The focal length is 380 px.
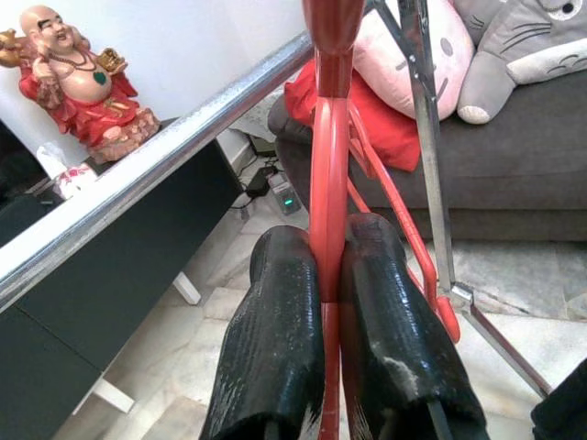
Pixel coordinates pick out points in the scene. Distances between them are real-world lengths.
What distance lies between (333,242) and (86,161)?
1343mm

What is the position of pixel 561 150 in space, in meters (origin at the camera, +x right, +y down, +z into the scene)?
(0.536, -0.139, 0.752)

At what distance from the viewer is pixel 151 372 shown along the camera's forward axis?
115.9 cm

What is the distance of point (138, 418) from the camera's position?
1.046m

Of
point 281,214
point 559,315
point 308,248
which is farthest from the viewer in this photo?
point 281,214

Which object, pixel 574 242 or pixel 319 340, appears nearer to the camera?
pixel 319 340

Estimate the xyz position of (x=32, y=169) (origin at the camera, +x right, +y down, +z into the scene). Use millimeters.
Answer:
(-748, -141, 1044)

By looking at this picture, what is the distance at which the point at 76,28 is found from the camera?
120.4 centimetres

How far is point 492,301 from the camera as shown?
3.106 feet

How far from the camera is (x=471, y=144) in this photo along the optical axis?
81.8cm

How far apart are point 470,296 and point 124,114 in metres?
1.078

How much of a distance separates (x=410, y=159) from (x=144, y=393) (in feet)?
3.297

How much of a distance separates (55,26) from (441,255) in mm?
1175

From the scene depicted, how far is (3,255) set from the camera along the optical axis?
0.159m

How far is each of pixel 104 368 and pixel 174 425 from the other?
0.242 meters

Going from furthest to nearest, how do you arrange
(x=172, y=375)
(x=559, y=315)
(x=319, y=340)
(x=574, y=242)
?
(x=172, y=375), (x=574, y=242), (x=559, y=315), (x=319, y=340)

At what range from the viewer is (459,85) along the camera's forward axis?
2.594 ft

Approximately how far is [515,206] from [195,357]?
979mm

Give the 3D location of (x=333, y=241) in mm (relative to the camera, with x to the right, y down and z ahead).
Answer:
(8, 5, 86)

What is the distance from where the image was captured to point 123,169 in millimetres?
187

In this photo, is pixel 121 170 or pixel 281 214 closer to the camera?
pixel 121 170

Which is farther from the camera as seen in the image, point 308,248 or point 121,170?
point 121,170

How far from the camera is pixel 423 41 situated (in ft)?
1.249
